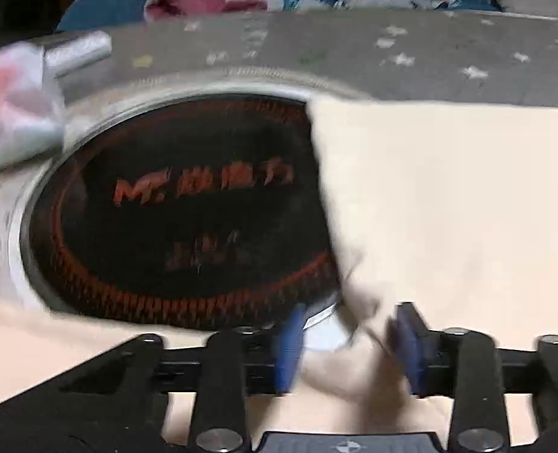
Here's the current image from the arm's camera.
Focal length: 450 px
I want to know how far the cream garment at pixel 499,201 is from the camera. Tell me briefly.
Estimated at 9.2 inches.
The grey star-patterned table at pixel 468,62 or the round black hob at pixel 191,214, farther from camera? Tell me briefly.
The grey star-patterned table.
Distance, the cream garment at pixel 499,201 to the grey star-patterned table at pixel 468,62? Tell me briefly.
Looks like 9.1 inches.
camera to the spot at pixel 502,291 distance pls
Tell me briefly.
Somewhere near 7.4 inches.
